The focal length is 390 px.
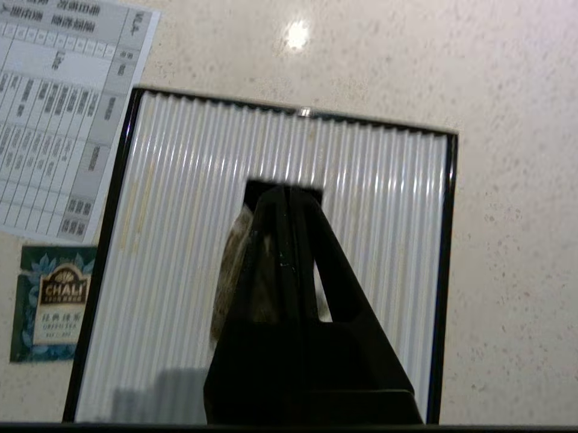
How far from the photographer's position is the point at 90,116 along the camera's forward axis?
309mm

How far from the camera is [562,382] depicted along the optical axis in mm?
304

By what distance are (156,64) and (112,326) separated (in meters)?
0.251

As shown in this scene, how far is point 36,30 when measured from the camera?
318mm

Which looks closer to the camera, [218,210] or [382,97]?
[218,210]

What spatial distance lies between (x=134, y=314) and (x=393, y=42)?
11.48 inches

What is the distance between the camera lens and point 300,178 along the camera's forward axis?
0.523 feet

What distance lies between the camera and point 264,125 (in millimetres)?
162

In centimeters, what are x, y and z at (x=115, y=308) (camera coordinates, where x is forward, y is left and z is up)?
(14.3, 6.6, -3.5)

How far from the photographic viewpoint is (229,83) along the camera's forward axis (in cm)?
31.9

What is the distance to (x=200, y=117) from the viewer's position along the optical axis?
16.0 cm

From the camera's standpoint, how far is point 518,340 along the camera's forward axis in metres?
0.305

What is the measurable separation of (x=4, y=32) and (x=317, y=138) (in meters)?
0.323

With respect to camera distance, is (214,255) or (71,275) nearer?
(214,255)

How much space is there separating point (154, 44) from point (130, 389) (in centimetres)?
28.6

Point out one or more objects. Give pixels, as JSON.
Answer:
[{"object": "tea bag", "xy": [230, 265]}]

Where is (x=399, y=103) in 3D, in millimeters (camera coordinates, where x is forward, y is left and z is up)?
(320, -86, 89)

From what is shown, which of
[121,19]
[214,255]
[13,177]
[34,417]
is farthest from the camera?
[121,19]
